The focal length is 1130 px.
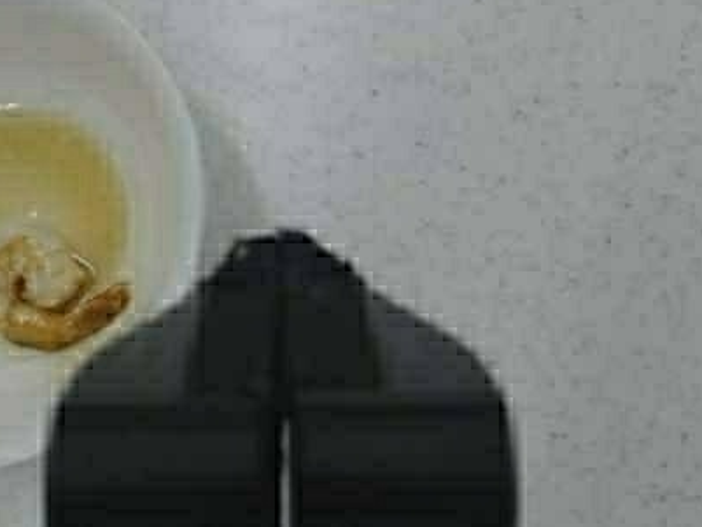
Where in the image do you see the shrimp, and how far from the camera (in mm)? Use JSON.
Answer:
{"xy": [49, 295], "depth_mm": 349}

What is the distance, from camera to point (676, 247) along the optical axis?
338 mm

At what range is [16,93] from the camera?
36.3 cm

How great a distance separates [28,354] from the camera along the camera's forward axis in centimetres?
35.7

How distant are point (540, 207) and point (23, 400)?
0.558 ft

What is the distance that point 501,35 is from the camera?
1.159 feet

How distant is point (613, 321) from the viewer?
33.9 cm

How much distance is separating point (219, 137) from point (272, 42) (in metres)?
0.036

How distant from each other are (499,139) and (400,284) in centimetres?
5.5

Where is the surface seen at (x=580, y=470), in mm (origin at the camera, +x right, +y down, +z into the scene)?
(68, 61, 336)

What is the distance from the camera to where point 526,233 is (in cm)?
34.6

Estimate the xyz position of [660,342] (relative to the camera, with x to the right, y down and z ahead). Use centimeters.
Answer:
(9.2, 2.3, 33.6)

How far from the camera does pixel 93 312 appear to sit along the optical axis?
1.137ft

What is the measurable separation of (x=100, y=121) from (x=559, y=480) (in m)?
0.181

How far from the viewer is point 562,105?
34.8 cm
